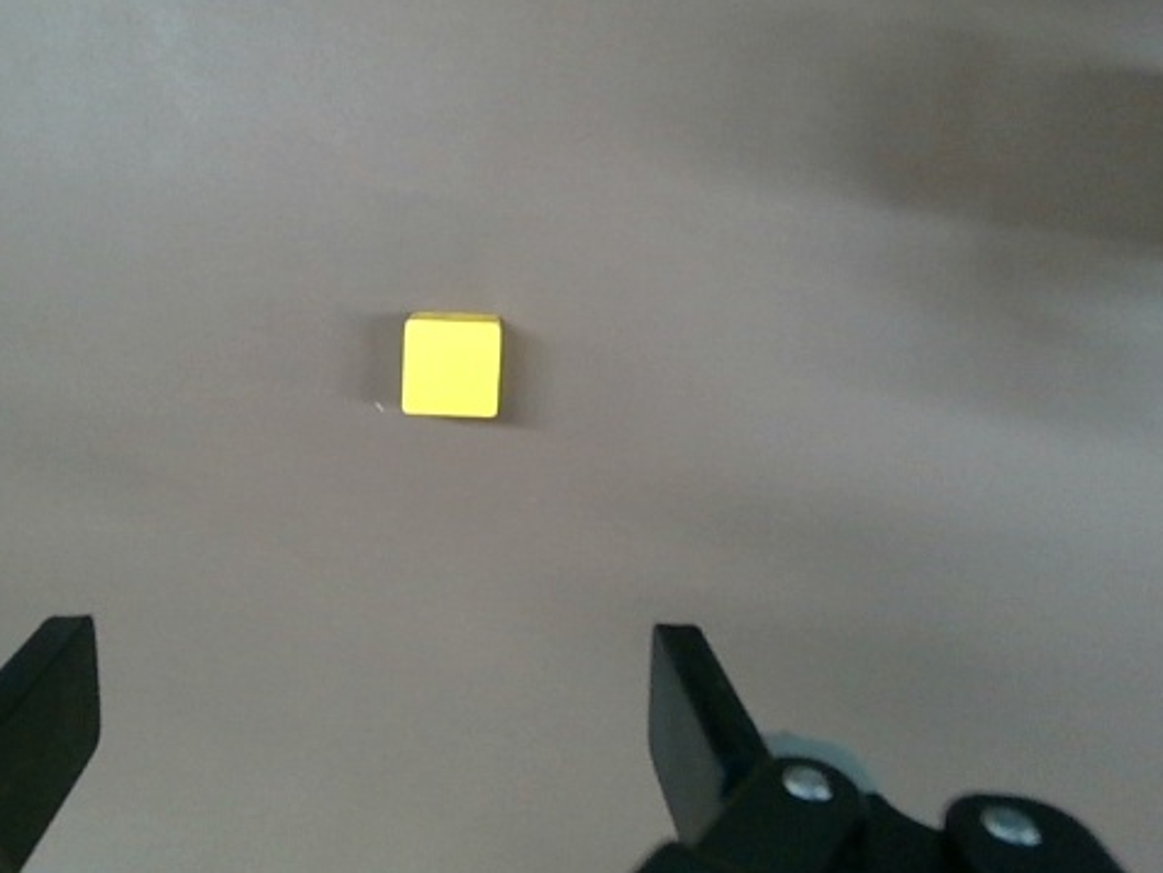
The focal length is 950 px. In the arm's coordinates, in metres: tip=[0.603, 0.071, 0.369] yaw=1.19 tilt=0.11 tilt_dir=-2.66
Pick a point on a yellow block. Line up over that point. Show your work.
Yellow block: at (452, 359)
Spot straight below the gripper: (471, 390)
Offset right in the image ≈ -0.010 m
Offset up in the image ≈ 0.017 m
Image right, in the arm's axes = (cos(yaw), sin(yaw)) = (cos(1.19), sin(1.19)) = (0.372, 0.928)
Image up, in the arm's axes = (-sin(yaw), cos(yaw)) = (-0.928, 0.372)
Move = offset right · image right + offset up · image up = -0.010 · (0.372, 0.928) + 0.017 · (-0.928, 0.372) = (-0.019, -0.003) m
Goal = tip + move = (0.603, 0.071) + (-0.019, -0.003) = (0.584, 0.068) m
Length of the move = √((-0.019)² + (-0.003)²) = 0.019 m
Lined up before the move (within 0.02 m)? 0.019 < 0.02, so yes
